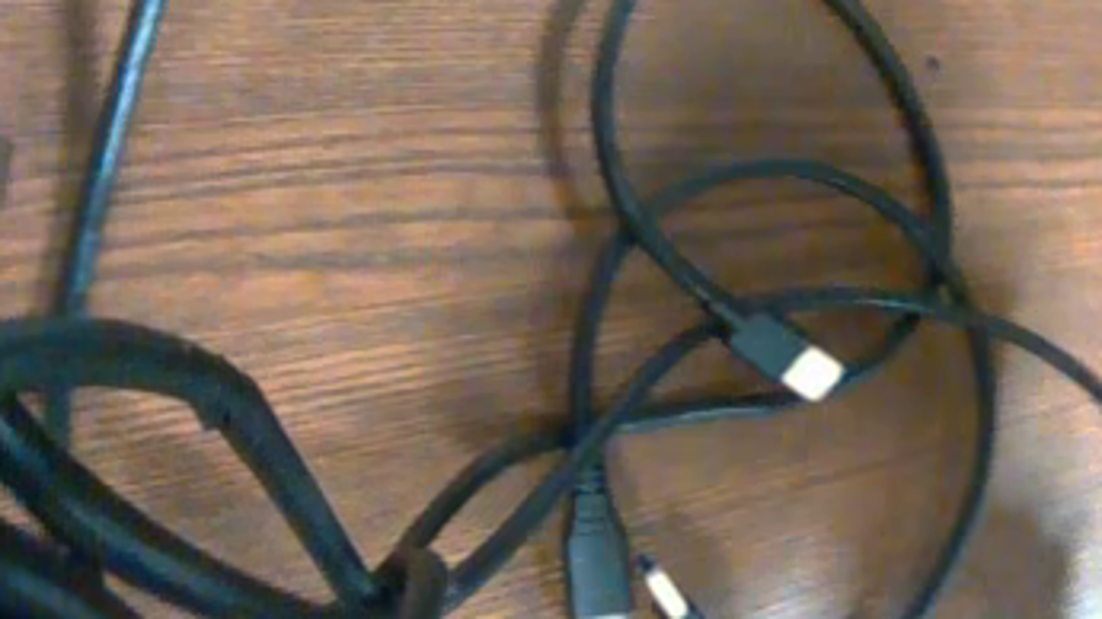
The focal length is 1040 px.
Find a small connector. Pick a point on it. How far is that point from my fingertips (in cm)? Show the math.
Where the fingertips would meet: pixel (622, 612), depth ≈ 9.5 cm
Small connector: pixel (768, 339), depth ≈ 27.0 cm
Forward = object depth - fingertip depth = 27.0 - 9.5 = 17.5 cm
Right of the fingertips ≈ 3.6 cm
Down from the fingertips ≈ -0.9 cm
Distance = √(forward² + right² + down²) = √(17.5² + 3.6² + (-0.9)²) = 17.9 cm
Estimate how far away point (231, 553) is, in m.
0.206
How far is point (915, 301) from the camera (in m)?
0.300
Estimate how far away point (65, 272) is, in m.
0.203
